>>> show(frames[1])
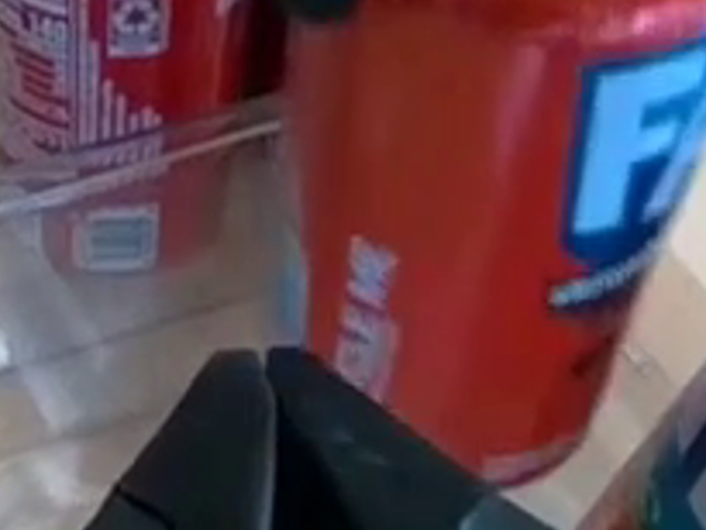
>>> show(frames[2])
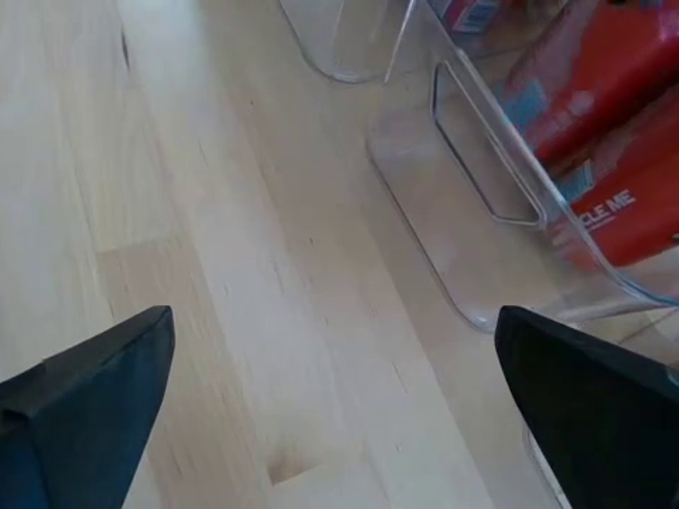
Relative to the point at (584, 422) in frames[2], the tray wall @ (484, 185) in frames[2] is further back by 21 cm.
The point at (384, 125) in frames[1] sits 16 cm from the camera.
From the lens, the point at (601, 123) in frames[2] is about 24 cm away.
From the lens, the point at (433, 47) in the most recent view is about 19 cm away.
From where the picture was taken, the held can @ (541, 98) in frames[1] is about 15 cm away.
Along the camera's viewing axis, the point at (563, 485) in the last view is 9 cm out.
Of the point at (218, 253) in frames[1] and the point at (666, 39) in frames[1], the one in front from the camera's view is the point at (666, 39) in frames[1].
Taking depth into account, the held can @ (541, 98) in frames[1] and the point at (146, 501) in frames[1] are 9 cm apart.
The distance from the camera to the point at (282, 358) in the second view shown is 23 cm.
